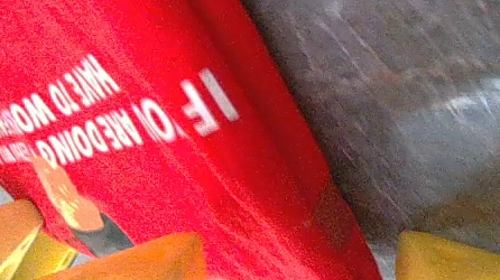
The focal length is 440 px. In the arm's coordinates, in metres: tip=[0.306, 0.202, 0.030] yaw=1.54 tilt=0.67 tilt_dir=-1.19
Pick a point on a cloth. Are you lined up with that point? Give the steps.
Cloth: pixel (71, 65)
Going straight down, the gripper lands at: (300, 251)
Offset right in the picture ≈ -0.065 m
Offset up in the picture ≈ 0.024 m
Picture right, in the arm's axes = (cos(yaw), sin(yaw)) = (cos(1.54), sin(1.54)) = (0.031, 1.000)
Picture up, in the arm's axes = (-sin(yaw), cos(yaw)) = (-1.000, 0.031)
Move = offset right × picture right + offset up × picture up = -0.065 × (0.031, 1.000) + 0.024 × (-1.000, 0.031) = (-0.026, -0.064) m
Goal = tip + move = (0.306, 0.202) + (-0.026, -0.064) = (0.280, 0.138) m
Length of the move = √((-0.026)² + (-0.064)²) = 0.069 m
Lined up (within 0.02 m)? 0.069 ≥ 0.02, so no
